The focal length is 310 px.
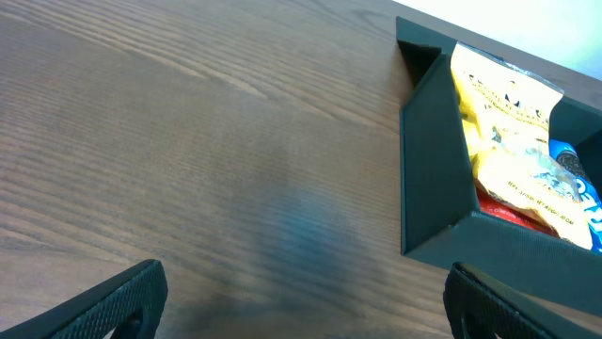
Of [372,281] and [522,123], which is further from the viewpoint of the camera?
[522,123]

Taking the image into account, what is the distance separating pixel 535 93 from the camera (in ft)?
0.892

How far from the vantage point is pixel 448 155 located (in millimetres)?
227

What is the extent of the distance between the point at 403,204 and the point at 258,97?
6.65 inches

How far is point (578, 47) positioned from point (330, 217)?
2.148 feet

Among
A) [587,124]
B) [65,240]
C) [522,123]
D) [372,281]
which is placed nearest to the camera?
[65,240]

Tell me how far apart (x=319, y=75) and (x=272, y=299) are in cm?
24.4

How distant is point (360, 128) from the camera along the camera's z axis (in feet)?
1.030

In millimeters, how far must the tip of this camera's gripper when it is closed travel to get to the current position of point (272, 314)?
113

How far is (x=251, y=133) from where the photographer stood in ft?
0.883

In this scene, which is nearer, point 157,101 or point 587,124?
point 157,101

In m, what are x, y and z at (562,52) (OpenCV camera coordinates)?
(0.495, -0.226, 0.580)

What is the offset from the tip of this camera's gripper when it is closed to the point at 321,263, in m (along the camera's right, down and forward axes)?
(0.014, 0.033, 0.124)

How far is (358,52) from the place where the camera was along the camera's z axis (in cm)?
39.9

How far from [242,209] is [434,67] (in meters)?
0.231

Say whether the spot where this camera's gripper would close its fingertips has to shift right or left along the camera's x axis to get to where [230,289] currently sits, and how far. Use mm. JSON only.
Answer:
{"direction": "left", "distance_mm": 45}

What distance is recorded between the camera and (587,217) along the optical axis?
26.4 cm

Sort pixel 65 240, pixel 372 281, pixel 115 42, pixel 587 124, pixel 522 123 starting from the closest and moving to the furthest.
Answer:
pixel 65 240 < pixel 372 281 < pixel 522 123 < pixel 115 42 < pixel 587 124

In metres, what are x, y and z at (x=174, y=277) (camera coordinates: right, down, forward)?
(-0.080, 0.066, 0.187)

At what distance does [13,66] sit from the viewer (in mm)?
239

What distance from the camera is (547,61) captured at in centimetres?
57.0

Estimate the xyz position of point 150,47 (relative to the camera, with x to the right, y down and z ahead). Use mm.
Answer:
(-149, -119, 295)

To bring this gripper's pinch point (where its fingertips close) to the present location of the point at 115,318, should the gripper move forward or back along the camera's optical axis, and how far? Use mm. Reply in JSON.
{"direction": "back", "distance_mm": 23}

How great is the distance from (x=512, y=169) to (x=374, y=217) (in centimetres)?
10.4

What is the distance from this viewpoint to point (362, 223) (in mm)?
248

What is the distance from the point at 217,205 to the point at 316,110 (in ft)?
0.474

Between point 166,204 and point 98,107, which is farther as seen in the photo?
point 98,107
